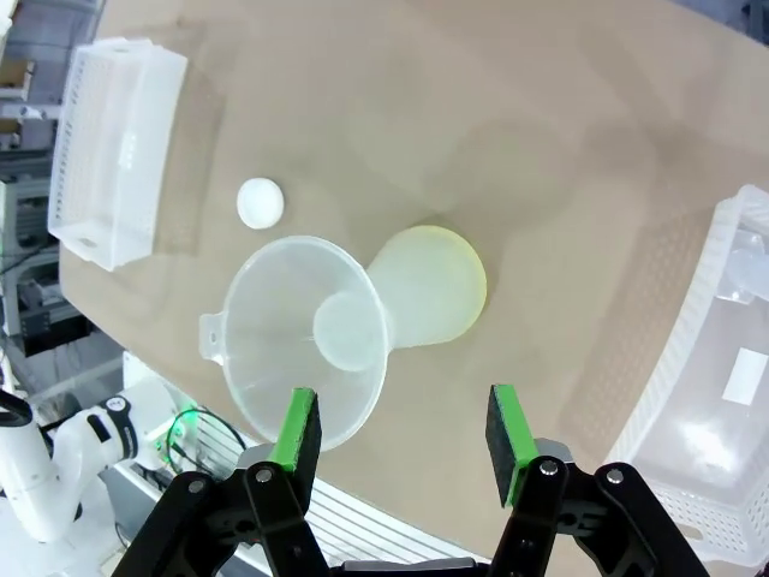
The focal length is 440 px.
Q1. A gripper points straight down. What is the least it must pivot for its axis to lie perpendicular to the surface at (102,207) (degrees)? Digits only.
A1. 7

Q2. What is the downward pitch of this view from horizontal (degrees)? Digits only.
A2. 66

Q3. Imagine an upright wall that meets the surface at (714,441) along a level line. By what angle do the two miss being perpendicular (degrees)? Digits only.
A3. 0

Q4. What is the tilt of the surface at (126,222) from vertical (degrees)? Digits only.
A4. 7

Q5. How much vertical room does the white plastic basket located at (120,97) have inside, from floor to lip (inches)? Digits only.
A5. 3

